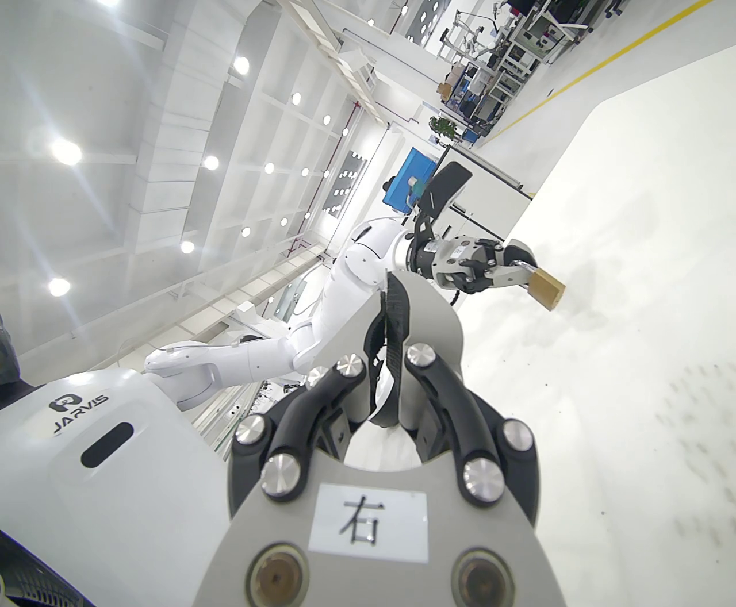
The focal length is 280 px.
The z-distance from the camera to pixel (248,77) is twelve feet.
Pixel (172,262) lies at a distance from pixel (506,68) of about twenty-two feet.
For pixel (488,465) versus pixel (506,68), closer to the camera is pixel (488,465).
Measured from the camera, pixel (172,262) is fourteen feet away.
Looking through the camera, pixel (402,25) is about seventeen feet away.
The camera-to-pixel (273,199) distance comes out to nineteen feet.
